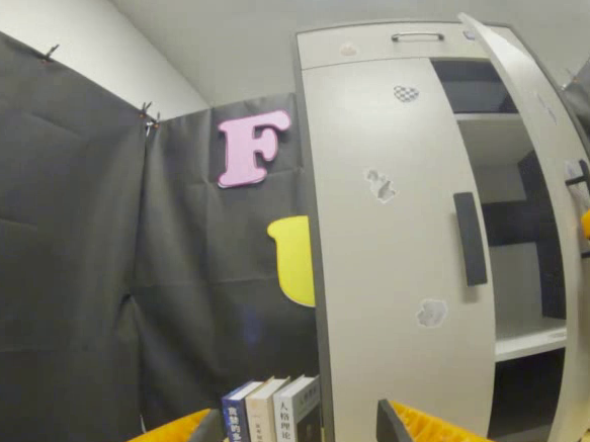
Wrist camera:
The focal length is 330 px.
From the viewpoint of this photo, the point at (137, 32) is one thousand six hundred fifty-eight millimetres away.
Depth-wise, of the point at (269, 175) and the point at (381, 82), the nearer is the point at (381, 82).
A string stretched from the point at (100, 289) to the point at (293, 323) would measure six hundred sixteen millimetres.
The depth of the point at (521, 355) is three hundred sixty-three millimetres.
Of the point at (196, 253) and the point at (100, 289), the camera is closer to the point at (100, 289).
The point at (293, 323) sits nine hundred forty-two millimetres from the camera.
